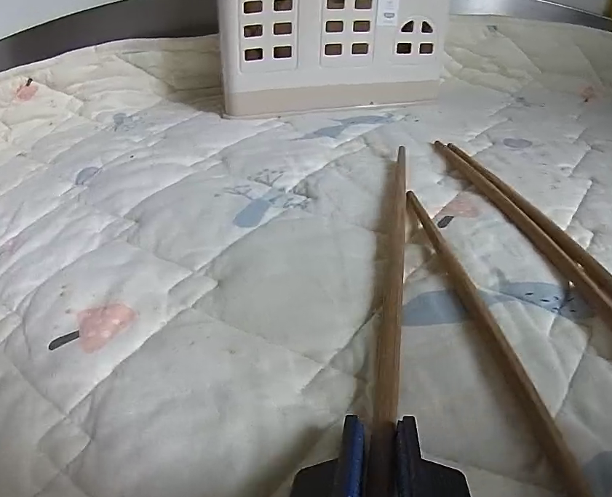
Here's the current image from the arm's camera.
Judging by eye, the quilted mat located at (100, 255) is 20.4 cm from the camera.
The spot at (424, 43) is at a depth of 35.0 cm.
Measured from the camera, the spot at (471, 213) is 21.8 cm away.
